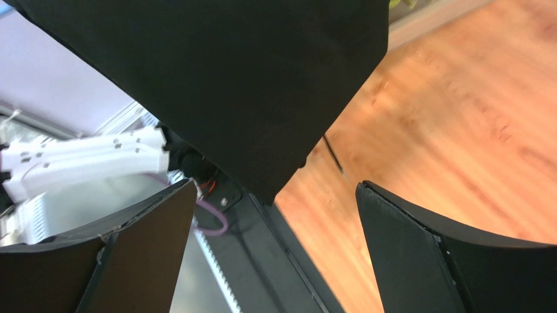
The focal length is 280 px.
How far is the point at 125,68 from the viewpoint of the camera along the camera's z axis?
18.0cm

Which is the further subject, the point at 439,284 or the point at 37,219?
the point at 37,219

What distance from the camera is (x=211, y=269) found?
509mm

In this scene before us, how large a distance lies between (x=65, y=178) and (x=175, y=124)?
27.3 cm

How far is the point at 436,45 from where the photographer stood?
0.525 m

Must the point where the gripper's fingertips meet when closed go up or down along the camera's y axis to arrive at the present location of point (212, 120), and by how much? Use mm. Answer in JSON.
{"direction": "up", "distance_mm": 46}

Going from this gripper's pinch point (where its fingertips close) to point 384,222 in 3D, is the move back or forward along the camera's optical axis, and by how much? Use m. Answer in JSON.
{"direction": "back", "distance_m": 0.039}

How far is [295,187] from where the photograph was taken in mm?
516

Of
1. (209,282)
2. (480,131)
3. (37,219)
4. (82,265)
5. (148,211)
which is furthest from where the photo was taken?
(37,219)

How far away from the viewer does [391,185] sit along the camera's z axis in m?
0.463

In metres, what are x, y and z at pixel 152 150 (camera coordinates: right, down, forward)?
(-0.189, -0.008, 0.430)

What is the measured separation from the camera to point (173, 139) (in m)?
0.457

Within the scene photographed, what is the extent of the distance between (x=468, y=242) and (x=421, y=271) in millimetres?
21

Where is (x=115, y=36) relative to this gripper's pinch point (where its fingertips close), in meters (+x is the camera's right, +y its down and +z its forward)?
(-0.098, -0.091, 0.022)

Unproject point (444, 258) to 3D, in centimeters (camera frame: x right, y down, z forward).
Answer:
(4.3, 2.6, 7.1)

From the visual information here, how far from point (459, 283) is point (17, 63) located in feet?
2.501

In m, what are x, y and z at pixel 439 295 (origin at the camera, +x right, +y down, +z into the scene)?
(0.044, 0.037, 0.074)

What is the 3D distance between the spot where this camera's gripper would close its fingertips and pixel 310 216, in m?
0.357

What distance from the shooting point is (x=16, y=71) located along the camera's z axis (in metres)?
0.556

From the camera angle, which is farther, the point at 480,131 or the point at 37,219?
the point at 37,219

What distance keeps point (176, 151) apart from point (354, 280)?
0.344 metres

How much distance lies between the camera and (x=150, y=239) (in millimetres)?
100

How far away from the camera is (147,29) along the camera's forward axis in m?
0.179

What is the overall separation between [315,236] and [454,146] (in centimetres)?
27.1

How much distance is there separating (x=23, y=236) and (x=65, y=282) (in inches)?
34.79

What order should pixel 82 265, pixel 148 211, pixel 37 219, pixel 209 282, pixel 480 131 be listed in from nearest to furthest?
pixel 82 265
pixel 148 211
pixel 480 131
pixel 209 282
pixel 37 219

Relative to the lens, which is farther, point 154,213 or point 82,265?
point 154,213
